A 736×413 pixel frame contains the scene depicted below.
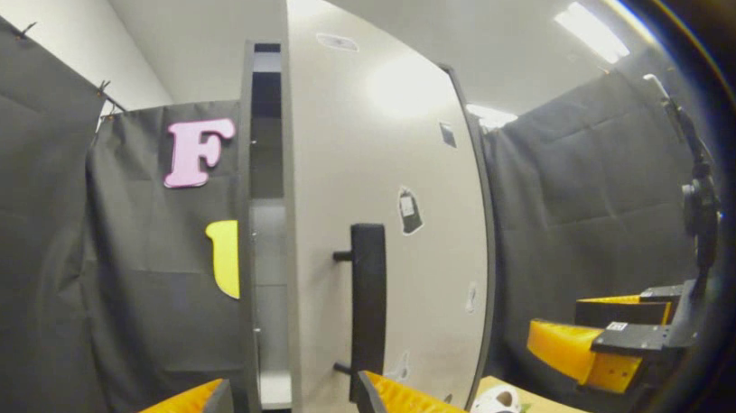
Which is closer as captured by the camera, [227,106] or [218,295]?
[218,295]

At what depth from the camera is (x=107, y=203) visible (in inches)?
30.77

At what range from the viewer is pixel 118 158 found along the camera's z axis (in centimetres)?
89.0

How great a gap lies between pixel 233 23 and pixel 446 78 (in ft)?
7.728

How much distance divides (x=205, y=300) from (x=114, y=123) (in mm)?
1080

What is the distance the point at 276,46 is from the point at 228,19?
85.67 inches

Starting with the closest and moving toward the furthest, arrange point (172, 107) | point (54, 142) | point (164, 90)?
point (54, 142)
point (172, 107)
point (164, 90)

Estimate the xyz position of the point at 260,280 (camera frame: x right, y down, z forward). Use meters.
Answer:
(-0.241, 0.195, 0.608)

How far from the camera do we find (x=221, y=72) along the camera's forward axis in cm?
251.0

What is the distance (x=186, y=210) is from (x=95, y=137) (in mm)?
676

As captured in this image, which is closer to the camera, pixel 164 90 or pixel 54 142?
pixel 54 142

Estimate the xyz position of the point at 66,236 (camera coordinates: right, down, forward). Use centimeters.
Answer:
(-105.2, 10.0, 59.9)

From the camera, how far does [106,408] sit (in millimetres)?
456

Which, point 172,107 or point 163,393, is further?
point 172,107

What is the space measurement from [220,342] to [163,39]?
2878mm

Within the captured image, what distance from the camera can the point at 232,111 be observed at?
1191mm

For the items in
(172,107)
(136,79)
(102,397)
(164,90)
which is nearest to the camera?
(102,397)

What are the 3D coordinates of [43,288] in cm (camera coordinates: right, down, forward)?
(-98.9, 28.1, 42.7)

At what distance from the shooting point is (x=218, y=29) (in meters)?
1.858

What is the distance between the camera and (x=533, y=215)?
3.898 feet

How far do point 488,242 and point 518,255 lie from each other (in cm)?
85.5

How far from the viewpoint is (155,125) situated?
1.025 metres

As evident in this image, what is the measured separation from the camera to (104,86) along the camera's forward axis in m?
0.896
